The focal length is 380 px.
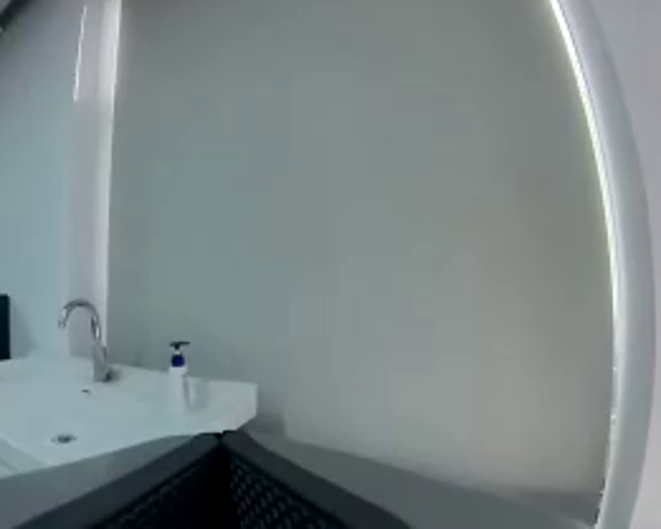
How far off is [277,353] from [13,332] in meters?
1.253

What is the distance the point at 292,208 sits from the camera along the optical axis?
102.6 centimetres

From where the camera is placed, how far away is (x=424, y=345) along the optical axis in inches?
35.71

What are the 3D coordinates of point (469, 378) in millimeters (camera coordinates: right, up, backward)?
(321, -255, -871)

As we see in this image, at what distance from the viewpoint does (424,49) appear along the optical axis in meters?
0.920

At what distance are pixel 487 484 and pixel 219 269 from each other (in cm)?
90.0

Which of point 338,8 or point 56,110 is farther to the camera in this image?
point 56,110

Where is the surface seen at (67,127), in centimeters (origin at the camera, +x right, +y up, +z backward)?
(-99.0, 53.9, -119.0)

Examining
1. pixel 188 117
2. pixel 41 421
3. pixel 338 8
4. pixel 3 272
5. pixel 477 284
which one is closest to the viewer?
pixel 41 421

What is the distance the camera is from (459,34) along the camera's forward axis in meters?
0.890

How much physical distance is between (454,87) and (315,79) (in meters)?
0.371

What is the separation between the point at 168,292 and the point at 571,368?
111.7cm

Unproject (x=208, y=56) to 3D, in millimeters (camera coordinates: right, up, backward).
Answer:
(-380, 706, -1144)

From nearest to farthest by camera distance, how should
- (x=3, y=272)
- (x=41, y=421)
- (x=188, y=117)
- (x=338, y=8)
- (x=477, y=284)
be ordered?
(x=41, y=421)
(x=477, y=284)
(x=338, y=8)
(x=188, y=117)
(x=3, y=272)

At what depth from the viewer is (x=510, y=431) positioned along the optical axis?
0.836m

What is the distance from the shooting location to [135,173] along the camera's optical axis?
48.65 inches

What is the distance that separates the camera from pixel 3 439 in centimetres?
49.8

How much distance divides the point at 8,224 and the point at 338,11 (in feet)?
5.363

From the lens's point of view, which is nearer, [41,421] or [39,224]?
[41,421]

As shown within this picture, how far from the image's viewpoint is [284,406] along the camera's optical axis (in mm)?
1012

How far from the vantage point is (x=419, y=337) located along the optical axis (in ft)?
2.990

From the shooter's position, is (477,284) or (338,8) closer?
(477,284)

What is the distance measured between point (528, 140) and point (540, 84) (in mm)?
140
